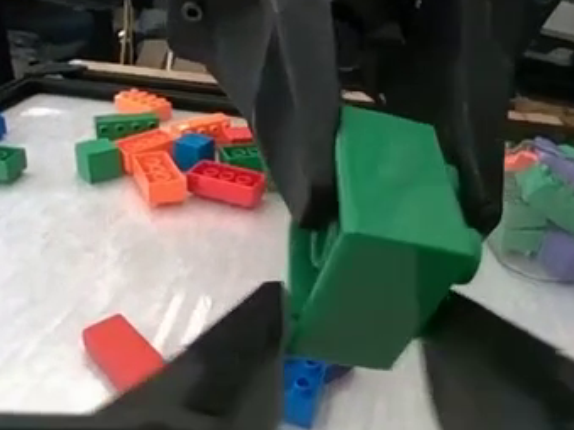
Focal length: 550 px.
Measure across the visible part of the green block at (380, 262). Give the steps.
True span ≈ 4.5 cm
Edges: (358, 366), (412, 121)
Apparent span = √((412 − 358)² + (366 − 121)²) = 251 px
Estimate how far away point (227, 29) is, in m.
0.133
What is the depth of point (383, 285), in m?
0.084
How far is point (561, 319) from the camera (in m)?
0.379
